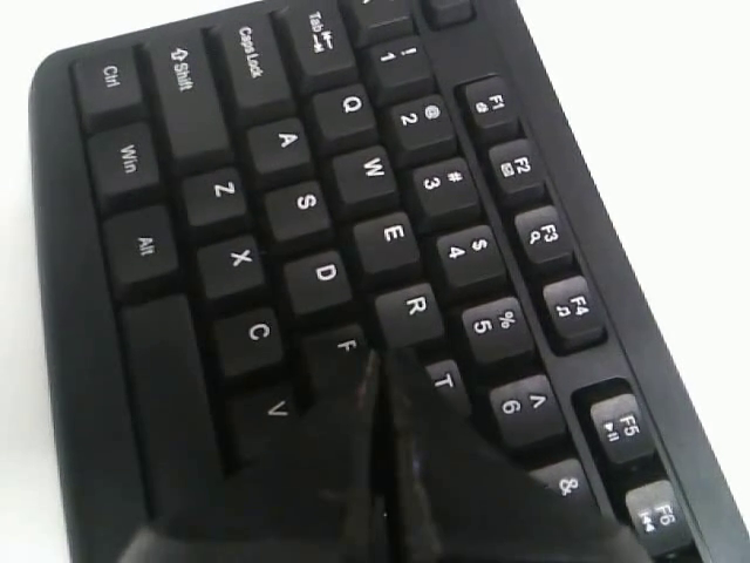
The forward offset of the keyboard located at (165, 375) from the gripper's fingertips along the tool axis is 1.7 cm.
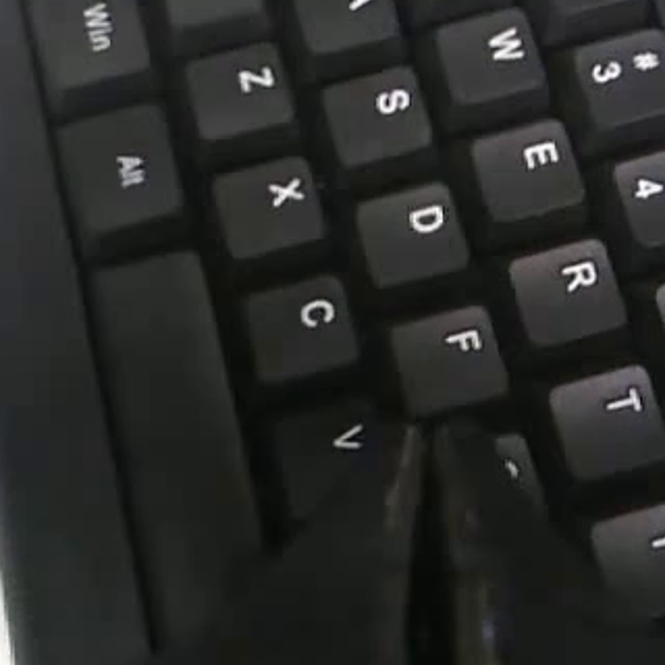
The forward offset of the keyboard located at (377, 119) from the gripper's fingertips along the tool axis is 5.1 cm.
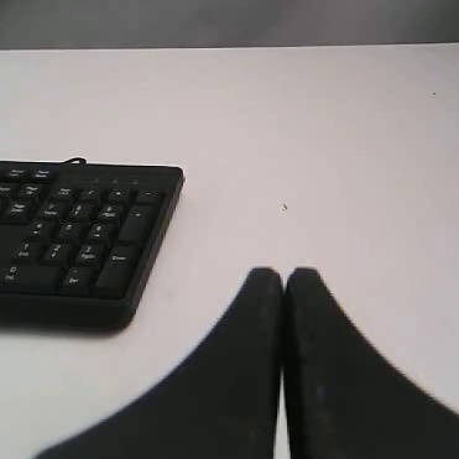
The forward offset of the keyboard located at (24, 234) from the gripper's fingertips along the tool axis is 24.3 cm.
